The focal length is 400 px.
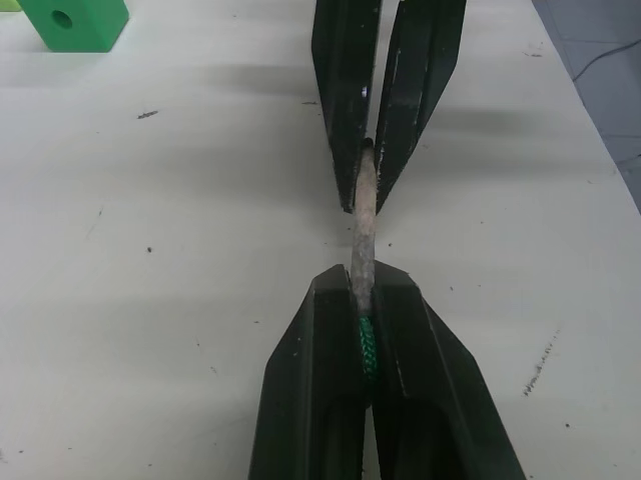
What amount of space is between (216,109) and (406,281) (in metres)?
0.109

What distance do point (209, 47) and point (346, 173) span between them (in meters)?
0.119

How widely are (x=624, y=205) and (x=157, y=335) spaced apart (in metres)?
0.143

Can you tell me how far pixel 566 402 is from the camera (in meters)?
0.090

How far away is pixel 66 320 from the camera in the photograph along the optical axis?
106 millimetres

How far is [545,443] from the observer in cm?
8.6

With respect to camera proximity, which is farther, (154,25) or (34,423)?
(154,25)

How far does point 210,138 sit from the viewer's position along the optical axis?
0.143 meters

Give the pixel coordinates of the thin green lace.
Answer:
(367,345)

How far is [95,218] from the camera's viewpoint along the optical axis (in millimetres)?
125

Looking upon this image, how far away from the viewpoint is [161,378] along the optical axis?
0.096 m

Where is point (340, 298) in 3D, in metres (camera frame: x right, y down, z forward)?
(0.004, 0.012, 0.077)

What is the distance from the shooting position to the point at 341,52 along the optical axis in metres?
0.095

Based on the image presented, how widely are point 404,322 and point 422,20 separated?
71 mm

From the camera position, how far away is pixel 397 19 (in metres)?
0.093

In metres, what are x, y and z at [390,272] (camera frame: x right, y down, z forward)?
(0.015, 0.007, 0.086)

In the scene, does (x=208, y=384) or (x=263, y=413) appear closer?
(x=263, y=413)

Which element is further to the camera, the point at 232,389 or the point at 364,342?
the point at 232,389
